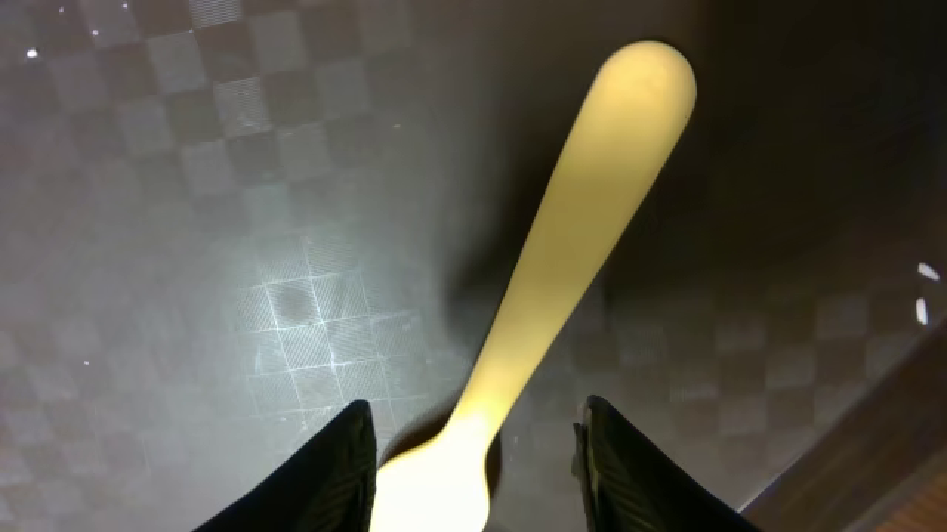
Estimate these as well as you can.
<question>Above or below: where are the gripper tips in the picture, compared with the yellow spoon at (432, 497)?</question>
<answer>above</answer>
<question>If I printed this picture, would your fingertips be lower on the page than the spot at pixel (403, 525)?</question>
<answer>no</answer>
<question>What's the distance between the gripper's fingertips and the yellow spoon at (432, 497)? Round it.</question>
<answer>0.05 metres</answer>
